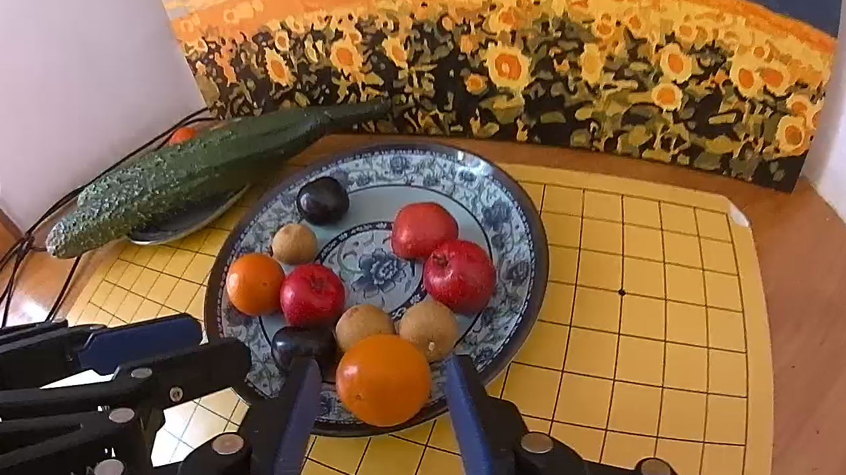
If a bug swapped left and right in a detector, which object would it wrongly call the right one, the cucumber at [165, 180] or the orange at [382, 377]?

the cucumber

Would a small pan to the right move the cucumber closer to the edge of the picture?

yes

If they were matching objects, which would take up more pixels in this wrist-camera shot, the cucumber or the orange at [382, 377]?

the orange

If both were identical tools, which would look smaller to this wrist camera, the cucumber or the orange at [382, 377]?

the cucumber

